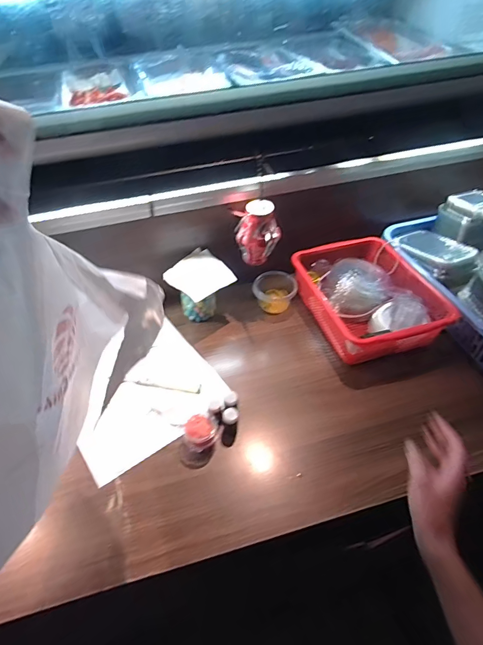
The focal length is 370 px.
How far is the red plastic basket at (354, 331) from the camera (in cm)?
87.4
